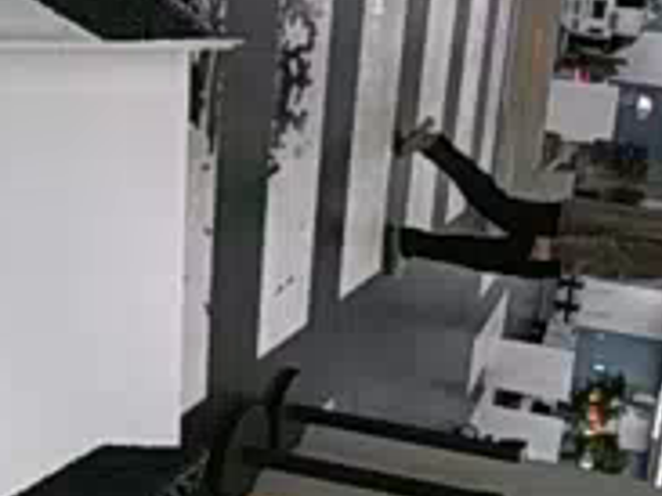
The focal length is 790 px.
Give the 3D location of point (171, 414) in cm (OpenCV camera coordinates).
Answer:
(-13.0, 14.2, 70.9)

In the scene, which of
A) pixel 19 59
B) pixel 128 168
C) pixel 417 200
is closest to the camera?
pixel 19 59

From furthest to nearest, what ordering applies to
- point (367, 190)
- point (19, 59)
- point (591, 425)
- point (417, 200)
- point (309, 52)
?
point (591, 425) > point (417, 200) > point (367, 190) > point (309, 52) > point (19, 59)

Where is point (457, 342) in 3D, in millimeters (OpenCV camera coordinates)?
(1032, 757, 6250)

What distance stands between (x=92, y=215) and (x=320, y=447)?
2.830m

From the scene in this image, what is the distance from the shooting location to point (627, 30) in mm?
9101

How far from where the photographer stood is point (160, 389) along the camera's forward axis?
0.686 meters

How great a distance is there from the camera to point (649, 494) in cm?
286.5

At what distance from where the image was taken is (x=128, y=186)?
1.965 feet

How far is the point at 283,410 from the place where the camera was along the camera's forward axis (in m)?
2.943

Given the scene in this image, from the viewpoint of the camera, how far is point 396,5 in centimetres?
344.4

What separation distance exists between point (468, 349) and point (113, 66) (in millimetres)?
6487

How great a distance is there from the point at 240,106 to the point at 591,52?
824.9 cm

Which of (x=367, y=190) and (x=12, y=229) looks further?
(x=367, y=190)

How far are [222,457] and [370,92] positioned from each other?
5.270 ft

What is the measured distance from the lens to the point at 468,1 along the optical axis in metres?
4.665

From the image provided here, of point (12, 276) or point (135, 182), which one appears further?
point (135, 182)

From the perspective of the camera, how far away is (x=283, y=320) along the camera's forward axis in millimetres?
2885

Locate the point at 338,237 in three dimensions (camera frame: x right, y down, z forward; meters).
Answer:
(0.046, -0.045, 3.266)

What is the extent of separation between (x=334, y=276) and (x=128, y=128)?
2.740 m

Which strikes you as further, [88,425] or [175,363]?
[175,363]

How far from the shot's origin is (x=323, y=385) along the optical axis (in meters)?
3.413

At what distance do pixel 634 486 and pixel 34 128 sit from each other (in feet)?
9.686
